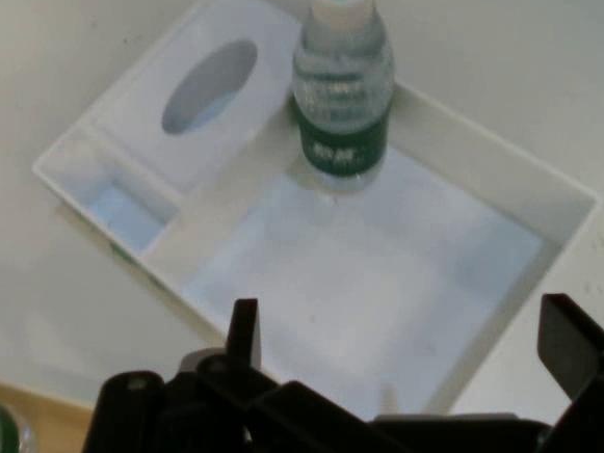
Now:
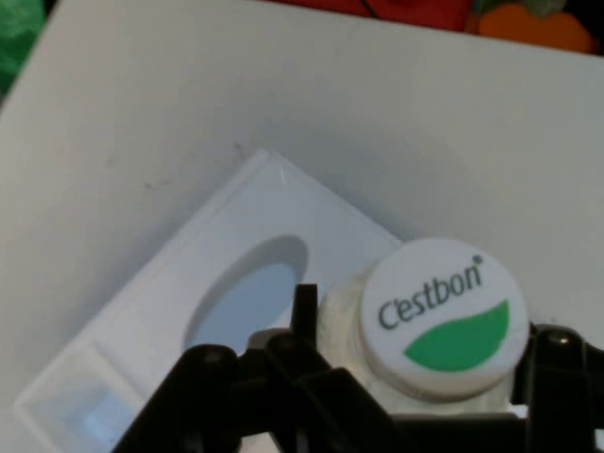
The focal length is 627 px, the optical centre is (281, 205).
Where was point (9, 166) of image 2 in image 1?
[12, 34]
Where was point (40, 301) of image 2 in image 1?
[46, 131]
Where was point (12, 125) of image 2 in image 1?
[12, 3]
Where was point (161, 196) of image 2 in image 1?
[140, 47]
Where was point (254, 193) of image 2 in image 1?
[213, 12]
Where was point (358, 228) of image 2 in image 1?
[294, 27]
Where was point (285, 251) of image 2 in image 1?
[241, 59]
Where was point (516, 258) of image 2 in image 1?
[425, 67]
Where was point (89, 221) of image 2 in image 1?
[82, 70]
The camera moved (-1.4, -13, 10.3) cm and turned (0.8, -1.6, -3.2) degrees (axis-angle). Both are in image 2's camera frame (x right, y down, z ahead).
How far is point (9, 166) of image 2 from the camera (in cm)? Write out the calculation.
Match in image 1: (12, 34)
Lens distortion: small
Without the rotation = (12, 34) rotated by (-0.8, 1.6, 3.2) degrees = (43, 31)
Parallax in y = 31 - 166 = -135 px
Pixels from centre = 31 - 205 = -174 px
Depth = (focal length * move down - pixels from centre * move ahead) / parallax = (627 * (-13) - (-174) * 10.3) / (-135) = (-8151 - (-1792.2)) / (-135) = -6358.8 / (-135) = 47.1 cm
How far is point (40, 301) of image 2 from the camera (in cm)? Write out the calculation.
Match in image 1: (46, 131)
Lens distortion: small
Without the rotation = (46, 131) rotated by (-0.8, 1.6, 3.2) degrees = (70, 128)
Parallax in y = 128 - 301 = -173 px
Pixels from centre = 128 - 205 = -77 px
Depth = (focal length * move down - pixels from centre * move ahead) / parallax = (627 * (-13) - (-77) * 10.3) / (-173) = (-8151 - (-793.1)) / (-173) = -7357.9 / (-173) = 42.5 cm
